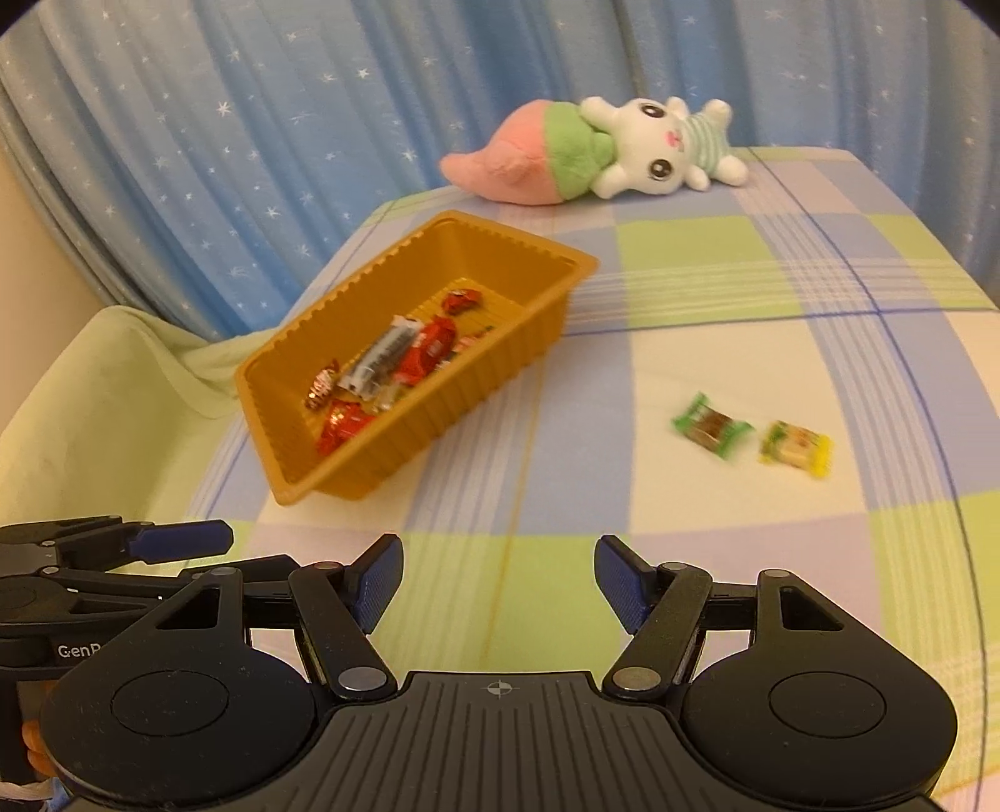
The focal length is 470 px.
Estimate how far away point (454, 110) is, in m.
0.635
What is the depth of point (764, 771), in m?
0.036
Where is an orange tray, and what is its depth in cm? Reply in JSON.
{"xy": [525, 277], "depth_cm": 37.8}
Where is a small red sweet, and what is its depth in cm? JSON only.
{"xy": [460, 300], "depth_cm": 41.6}
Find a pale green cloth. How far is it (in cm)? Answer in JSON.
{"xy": [119, 430], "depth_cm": 92.7}
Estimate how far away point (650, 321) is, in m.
0.352
